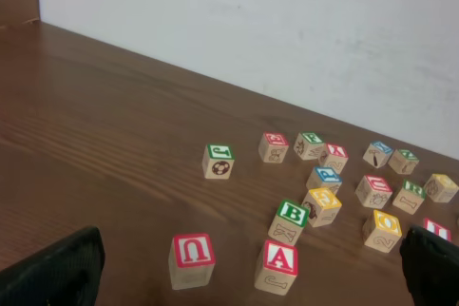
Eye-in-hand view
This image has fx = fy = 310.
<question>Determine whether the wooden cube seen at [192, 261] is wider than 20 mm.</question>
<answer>Yes.</answer>
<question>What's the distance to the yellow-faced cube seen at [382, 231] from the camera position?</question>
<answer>Roughly 333 mm.</answer>
